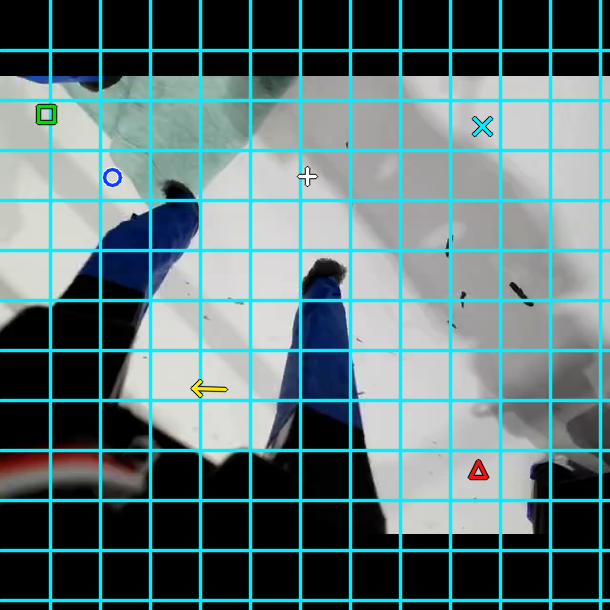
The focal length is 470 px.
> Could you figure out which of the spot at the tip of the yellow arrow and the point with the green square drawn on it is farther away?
The spot at the tip of the yellow arrow
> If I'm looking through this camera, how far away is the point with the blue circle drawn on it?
248 mm
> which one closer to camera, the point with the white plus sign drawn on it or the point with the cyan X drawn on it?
The point with the cyan X drawn on it
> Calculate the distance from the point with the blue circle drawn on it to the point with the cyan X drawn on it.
183 mm
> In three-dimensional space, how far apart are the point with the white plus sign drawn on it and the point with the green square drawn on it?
139 mm
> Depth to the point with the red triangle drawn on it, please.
298 mm
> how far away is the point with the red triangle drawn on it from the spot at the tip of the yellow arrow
200 mm
